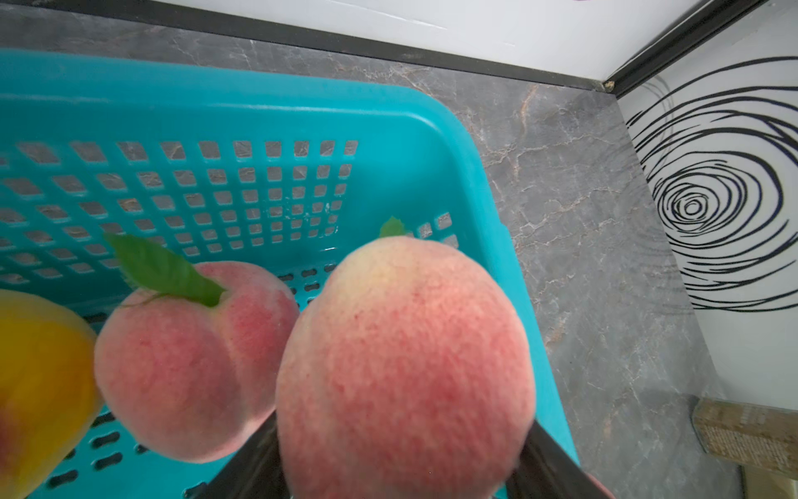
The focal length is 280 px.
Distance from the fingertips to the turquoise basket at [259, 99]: eleven centimetres.
